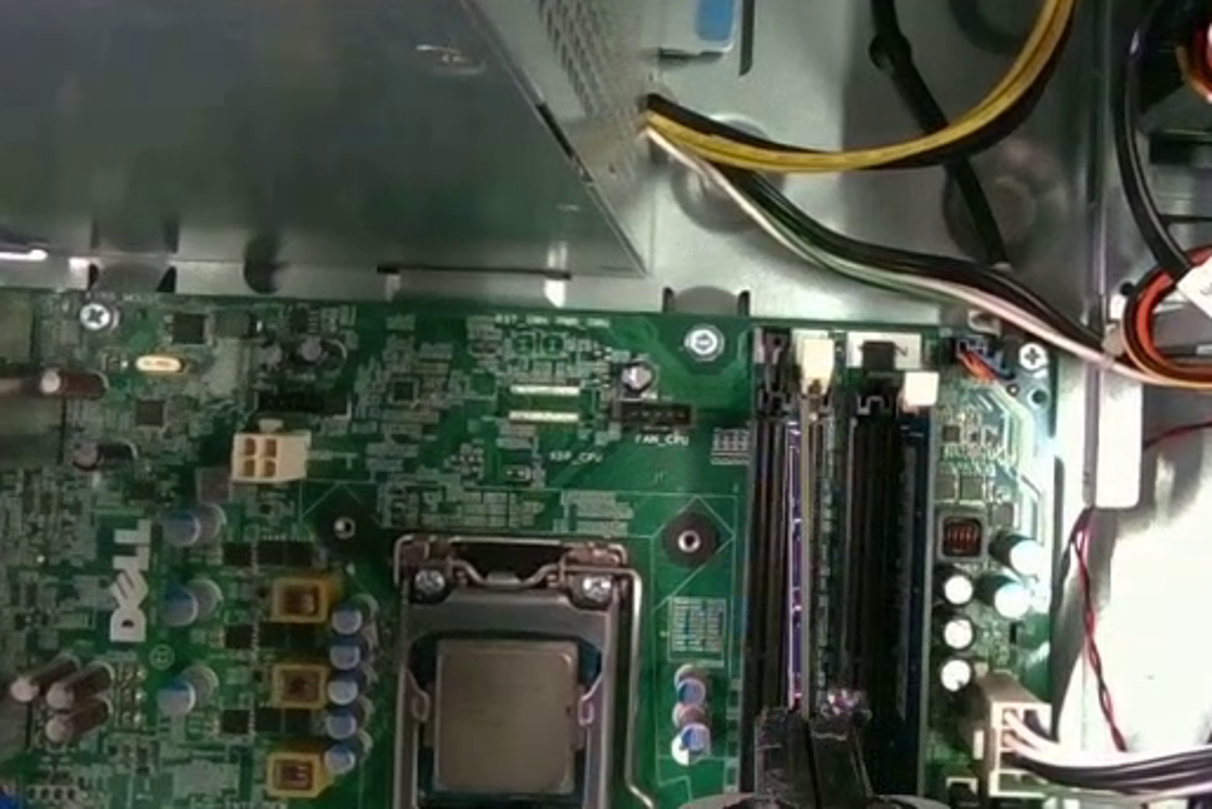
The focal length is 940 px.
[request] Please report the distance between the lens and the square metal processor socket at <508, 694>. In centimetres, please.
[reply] 19.7 centimetres.
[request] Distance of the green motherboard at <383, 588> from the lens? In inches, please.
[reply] 8.0 inches.
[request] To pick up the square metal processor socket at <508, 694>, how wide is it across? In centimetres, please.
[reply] 3.0 centimetres.
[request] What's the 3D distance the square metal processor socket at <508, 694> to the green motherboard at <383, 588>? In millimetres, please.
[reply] 36 millimetres.
